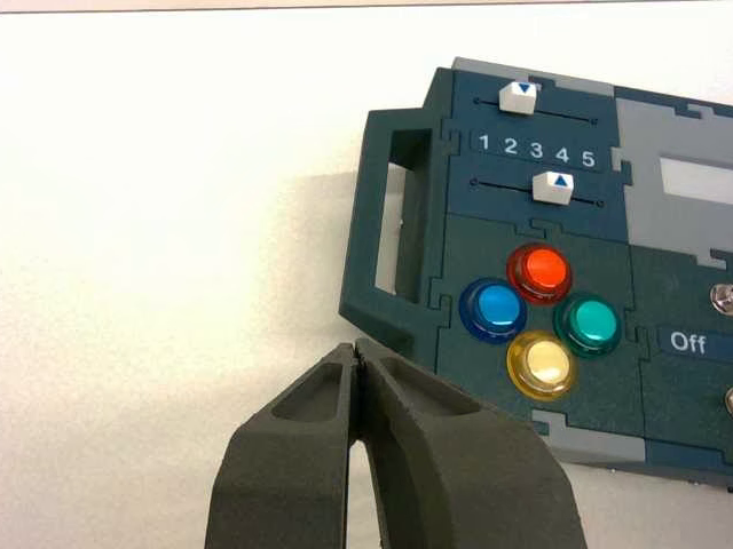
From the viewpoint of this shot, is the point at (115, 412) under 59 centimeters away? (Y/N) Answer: Y
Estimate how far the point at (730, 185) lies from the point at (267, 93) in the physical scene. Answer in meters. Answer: 0.310
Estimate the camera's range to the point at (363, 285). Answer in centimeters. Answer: 24.5
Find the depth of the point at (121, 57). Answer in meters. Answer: 0.374
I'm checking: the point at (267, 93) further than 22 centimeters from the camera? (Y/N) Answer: Y
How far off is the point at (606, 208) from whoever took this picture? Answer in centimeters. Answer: 28.2
